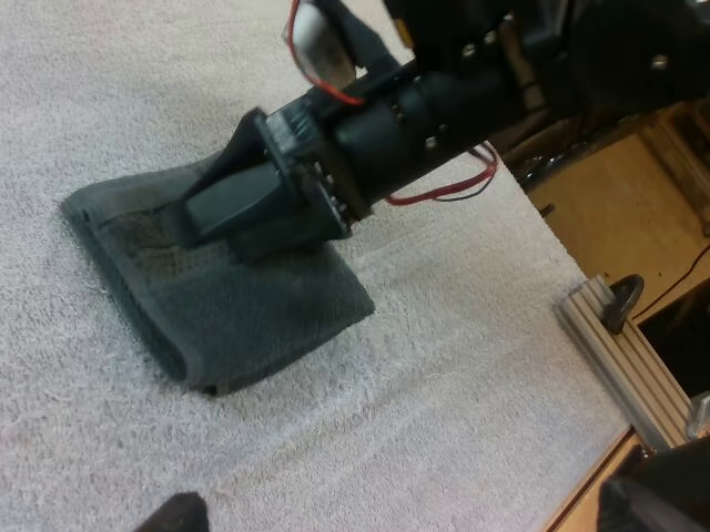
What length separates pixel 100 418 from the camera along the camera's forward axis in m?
0.336

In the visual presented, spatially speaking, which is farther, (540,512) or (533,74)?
(540,512)

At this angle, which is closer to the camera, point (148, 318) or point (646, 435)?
point (148, 318)

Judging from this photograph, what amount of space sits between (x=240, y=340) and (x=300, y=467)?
0.264ft

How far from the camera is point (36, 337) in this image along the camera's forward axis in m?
0.336

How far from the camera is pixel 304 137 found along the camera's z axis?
0.955 feet

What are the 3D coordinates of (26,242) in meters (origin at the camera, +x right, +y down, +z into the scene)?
(-0.179, -0.019, 0.355)

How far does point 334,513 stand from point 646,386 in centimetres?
35.6

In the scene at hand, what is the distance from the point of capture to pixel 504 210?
0.646 m

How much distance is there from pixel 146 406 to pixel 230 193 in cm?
12.7

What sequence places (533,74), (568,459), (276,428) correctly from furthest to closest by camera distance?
(568,459), (276,428), (533,74)

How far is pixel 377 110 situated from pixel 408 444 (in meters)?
0.231

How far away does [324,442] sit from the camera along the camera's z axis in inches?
16.01

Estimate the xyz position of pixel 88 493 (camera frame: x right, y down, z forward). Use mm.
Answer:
(-131, 101, 318)

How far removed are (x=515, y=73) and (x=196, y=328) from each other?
215 millimetres

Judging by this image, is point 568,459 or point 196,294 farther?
point 568,459

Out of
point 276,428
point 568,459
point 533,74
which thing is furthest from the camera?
point 568,459

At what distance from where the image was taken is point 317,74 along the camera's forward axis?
32.3cm

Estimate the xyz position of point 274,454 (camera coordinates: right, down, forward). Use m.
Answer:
(-0.054, 0.100, 0.383)

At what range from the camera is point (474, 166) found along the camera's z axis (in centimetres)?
65.0

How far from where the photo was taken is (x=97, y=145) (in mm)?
407

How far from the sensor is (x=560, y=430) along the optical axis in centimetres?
54.3

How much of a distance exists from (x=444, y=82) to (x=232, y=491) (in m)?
0.233
